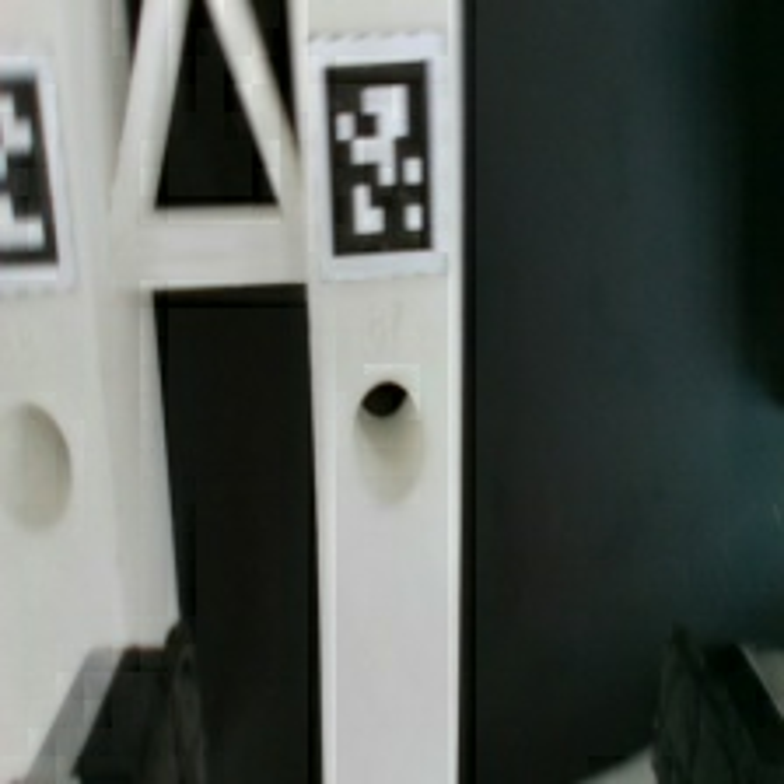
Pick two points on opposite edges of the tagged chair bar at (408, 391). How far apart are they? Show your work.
Real size: about 2.9 cm
Endpoints: (320, 391), (460, 391)
Size in the image = 460 - 320 = 140 px
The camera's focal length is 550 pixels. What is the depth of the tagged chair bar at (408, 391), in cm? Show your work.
Depth = focal length * real size / size in the image = 550 * 2.9 / 140 = 11.4 cm
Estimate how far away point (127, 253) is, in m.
0.112
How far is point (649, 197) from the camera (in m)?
0.140
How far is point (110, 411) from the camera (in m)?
0.112
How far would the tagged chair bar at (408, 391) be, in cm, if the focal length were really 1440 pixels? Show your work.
Depth = focal length * real size / size in the image = 1440 * 2.9 / 140 = 29.8 cm
